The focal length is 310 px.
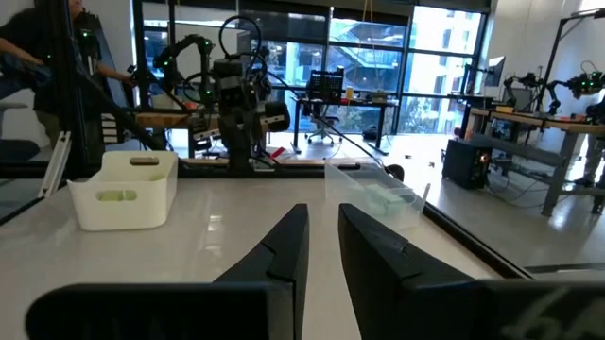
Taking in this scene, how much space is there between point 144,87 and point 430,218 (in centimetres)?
178.5

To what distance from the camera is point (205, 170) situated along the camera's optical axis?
2.389 ft

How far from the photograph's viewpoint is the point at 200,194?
637mm

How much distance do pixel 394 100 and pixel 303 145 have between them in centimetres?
165.8

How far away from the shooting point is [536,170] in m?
3.111

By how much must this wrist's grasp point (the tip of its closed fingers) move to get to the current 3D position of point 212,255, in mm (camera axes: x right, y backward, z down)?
(-133, -316, 105)

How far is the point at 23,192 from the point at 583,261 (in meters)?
2.854

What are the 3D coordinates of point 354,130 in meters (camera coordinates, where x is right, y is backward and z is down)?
(0.823, -4.726, -0.553)

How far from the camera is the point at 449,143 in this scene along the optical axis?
3.495m

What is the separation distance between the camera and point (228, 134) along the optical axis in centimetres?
56.0

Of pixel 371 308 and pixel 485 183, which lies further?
pixel 485 183

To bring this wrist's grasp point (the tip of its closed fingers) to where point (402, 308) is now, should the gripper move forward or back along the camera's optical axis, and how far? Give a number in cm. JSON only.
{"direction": "back", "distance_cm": 5.2}

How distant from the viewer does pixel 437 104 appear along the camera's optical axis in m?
4.796

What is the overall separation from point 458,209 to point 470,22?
3.298 meters

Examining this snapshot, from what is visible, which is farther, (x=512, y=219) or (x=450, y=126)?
(x=450, y=126)

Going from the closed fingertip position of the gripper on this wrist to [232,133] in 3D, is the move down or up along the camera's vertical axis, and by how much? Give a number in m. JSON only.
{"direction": "up", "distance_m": 0.079}

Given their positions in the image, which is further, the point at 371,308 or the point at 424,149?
the point at 424,149

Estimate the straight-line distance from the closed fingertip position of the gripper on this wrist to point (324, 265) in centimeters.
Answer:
33.4

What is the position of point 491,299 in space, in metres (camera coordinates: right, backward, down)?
(0.022, -0.035, 0.015)

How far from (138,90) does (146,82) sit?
6.8 centimetres

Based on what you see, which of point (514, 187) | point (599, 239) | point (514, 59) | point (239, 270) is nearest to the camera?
point (239, 270)

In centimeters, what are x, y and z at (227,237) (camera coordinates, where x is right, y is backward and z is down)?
(-11.3, -47.6, 11.0)

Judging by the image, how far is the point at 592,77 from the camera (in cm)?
287.5

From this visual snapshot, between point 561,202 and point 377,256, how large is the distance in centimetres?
393.6

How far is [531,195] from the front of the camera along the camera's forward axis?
2991 millimetres

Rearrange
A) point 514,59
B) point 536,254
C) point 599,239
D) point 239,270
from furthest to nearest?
point 514,59 > point 599,239 > point 536,254 > point 239,270

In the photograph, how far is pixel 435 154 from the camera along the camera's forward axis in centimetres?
426.9
